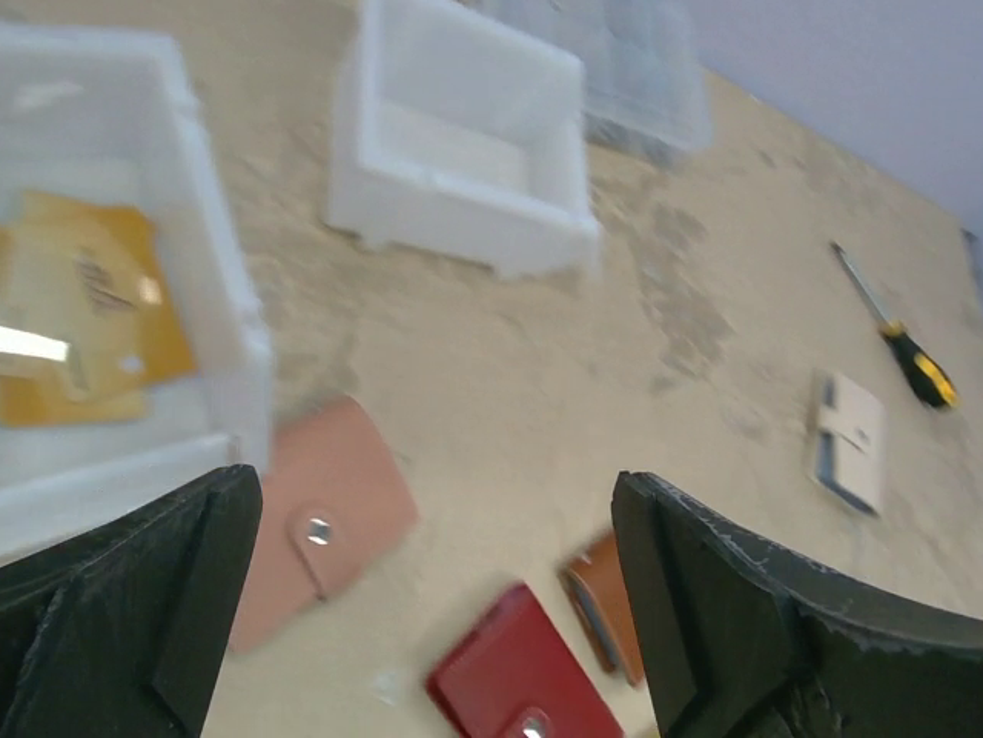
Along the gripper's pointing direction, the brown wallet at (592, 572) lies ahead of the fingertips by 89 millimetres.
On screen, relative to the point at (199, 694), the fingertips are higher.
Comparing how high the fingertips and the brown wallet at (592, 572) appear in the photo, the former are higher.
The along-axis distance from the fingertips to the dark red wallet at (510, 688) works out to 24 millimetres.
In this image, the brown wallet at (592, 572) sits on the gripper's right.
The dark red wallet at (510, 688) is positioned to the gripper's right.
